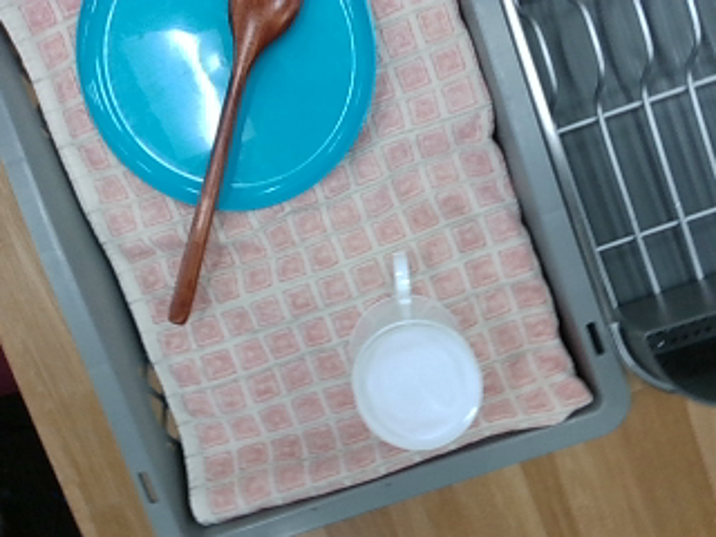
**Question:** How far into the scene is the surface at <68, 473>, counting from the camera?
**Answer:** I'd say 54.3 centimeters.

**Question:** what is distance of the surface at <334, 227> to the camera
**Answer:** It's 41.9 centimeters away.

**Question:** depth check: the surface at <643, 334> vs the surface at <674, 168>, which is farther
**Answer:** The surface at <674, 168>, I'd say.

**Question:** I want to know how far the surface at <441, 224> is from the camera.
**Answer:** Roughly 41.8 centimeters.

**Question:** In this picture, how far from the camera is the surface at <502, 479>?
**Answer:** The surface at <502, 479> sits about 53.3 centimeters away.

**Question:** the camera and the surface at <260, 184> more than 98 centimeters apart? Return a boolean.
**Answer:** false

